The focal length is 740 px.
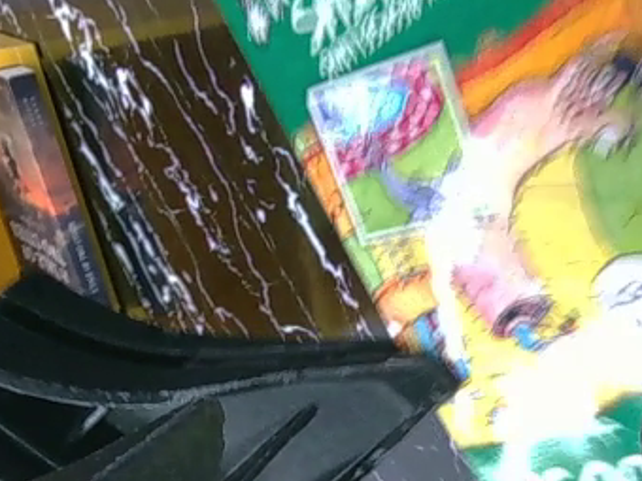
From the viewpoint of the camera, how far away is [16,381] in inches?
6.84

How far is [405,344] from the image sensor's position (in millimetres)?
193

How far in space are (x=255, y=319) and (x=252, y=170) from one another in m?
0.095

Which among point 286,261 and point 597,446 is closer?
point 597,446

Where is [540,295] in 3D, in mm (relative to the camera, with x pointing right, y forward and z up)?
(51, 167, -13)

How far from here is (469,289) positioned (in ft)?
0.599

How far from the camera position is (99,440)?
0.599 feet

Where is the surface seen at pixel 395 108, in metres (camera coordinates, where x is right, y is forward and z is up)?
(0.018, 0.178, 0.031)

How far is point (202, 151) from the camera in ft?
1.246

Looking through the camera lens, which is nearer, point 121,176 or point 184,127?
point 184,127

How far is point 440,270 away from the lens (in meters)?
0.186

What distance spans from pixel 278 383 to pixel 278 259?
0.168 meters

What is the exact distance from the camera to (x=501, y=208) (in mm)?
169

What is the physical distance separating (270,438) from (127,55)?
0.289 m

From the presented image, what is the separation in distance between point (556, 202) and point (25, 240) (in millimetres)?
599

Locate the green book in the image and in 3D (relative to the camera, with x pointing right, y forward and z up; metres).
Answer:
(622,214), at (0.061, 0.144, 0.006)

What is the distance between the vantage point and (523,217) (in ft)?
0.540

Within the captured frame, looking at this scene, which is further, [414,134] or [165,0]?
[165,0]
